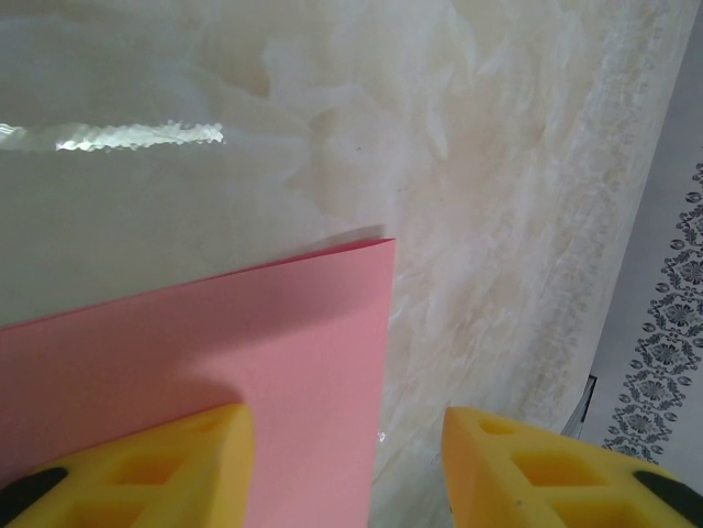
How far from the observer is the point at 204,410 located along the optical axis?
0.286 feet

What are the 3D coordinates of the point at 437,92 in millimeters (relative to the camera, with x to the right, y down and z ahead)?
(26, -48, 119)

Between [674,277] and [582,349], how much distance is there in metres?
0.188

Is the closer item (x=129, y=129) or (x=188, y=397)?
(x=129, y=129)

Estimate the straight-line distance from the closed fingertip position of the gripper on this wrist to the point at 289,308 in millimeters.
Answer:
29

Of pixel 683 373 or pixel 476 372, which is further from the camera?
pixel 683 373

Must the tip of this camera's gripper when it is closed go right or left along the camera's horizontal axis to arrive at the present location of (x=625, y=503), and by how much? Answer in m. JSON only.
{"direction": "right", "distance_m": 0.037}

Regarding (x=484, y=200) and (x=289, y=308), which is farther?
(x=484, y=200)

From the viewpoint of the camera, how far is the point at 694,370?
1.833 feet

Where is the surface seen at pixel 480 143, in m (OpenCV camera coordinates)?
(0.046, -0.042, 0.147)

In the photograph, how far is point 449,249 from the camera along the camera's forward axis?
0.497 ft

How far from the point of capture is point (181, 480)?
0.061m

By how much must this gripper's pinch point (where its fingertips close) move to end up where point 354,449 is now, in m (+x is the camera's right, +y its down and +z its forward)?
(0.002, 0.024, 0.046)

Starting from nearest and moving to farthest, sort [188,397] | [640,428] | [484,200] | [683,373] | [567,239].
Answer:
[188,397], [484,200], [567,239], [683,373], [640,428]

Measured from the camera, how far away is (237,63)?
0.072 metres

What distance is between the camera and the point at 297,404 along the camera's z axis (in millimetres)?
109

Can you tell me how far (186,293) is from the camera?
0.077 m

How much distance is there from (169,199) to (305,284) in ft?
0.127

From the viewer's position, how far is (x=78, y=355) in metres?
0.066

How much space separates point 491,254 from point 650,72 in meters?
0.274

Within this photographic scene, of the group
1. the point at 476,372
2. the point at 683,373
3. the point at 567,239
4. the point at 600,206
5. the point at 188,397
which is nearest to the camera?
the point at 188,397

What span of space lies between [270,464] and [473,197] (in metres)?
0.109

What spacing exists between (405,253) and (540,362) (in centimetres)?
24.0

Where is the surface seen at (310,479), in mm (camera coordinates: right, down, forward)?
(-10, 60, 123)

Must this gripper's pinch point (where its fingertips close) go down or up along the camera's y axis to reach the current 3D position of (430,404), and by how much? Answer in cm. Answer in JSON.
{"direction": "down", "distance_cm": 2.2}

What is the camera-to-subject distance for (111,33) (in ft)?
0.187
